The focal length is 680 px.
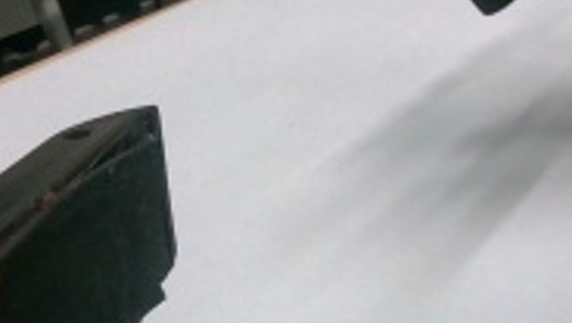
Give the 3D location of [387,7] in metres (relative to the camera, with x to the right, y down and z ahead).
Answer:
(0.093, -0.141, 0.606)

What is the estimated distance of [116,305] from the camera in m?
0.086

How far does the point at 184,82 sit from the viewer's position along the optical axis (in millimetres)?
546

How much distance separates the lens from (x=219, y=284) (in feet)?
1.111

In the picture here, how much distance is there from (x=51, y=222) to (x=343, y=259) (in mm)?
270

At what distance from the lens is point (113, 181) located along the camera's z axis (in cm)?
8.4

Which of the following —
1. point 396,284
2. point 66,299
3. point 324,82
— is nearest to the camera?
point 66,299

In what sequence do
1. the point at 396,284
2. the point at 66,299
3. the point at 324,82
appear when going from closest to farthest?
the point at 66,299 < the point at 396,284 < the point at 324,82

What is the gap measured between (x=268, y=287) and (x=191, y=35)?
0.351 meters

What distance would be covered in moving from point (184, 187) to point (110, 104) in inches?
5.76

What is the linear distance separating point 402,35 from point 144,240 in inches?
19.03

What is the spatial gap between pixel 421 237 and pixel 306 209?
6.9 cm

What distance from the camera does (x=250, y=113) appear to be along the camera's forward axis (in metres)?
0.480

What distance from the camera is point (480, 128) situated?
1.336ft

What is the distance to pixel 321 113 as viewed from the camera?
1.512 ft

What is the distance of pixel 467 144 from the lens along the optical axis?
15.54 inches

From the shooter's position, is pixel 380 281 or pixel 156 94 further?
pixel 156 94

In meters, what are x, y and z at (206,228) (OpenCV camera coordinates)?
(-0.040, 0.035, 0.379)

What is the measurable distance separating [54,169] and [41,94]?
0.518m

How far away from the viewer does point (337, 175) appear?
0.395m

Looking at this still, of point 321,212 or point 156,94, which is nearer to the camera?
point 321,212

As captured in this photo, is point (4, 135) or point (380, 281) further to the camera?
point (4, 135)

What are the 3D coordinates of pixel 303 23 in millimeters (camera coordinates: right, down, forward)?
(17, -125, 611)
